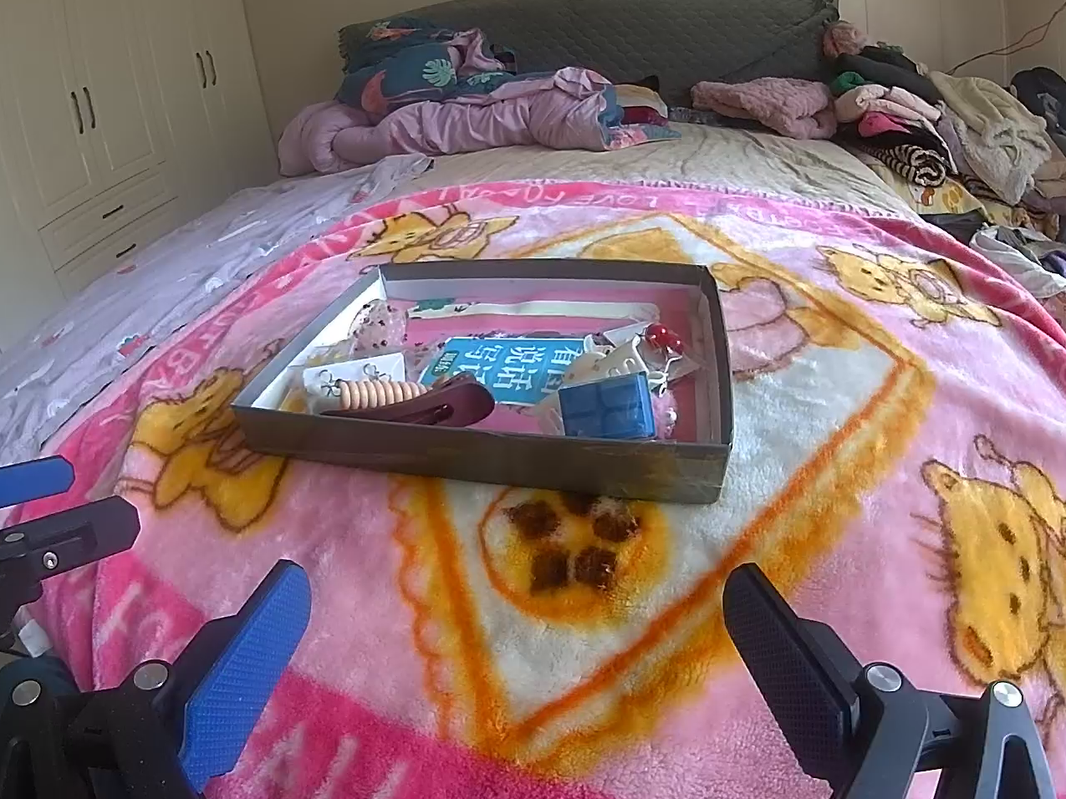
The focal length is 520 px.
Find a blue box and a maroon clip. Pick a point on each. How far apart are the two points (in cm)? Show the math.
Blue box: pixel (606, 407), depth ≈ 24.0 cm
Maroon clip: pixel (458, 403), depth ≈ 30.3 cm
Difference in the image plane ≈ 7.7 cm
Depth difference = 30.3 - 24.0 = 6.3 cm
Total distance = sqrt(difference in the image plane^2 + depth difference^2) = sqrt(7.7^2 + 6.3^2) = 9.9 cm
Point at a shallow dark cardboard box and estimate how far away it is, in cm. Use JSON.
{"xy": [667, 470], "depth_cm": 24.0}
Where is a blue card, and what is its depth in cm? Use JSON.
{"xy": [522, 369], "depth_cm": 35.2}
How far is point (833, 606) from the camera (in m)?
0.187
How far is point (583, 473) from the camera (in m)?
0.255
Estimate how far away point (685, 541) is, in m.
0.234
